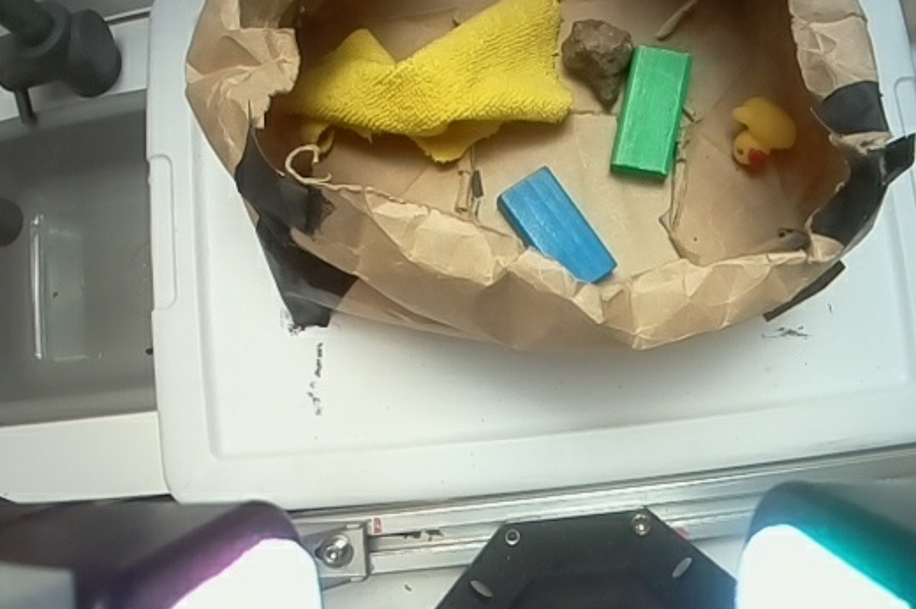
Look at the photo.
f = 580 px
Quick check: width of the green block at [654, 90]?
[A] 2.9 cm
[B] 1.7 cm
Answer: A
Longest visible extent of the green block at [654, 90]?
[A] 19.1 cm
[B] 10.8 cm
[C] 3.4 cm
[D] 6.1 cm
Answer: D
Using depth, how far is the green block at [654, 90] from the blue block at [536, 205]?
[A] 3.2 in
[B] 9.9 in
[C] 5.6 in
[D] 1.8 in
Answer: A
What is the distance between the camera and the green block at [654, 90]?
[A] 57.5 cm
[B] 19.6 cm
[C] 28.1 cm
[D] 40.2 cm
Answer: C
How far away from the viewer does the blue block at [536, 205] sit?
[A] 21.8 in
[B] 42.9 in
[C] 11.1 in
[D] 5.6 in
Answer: C
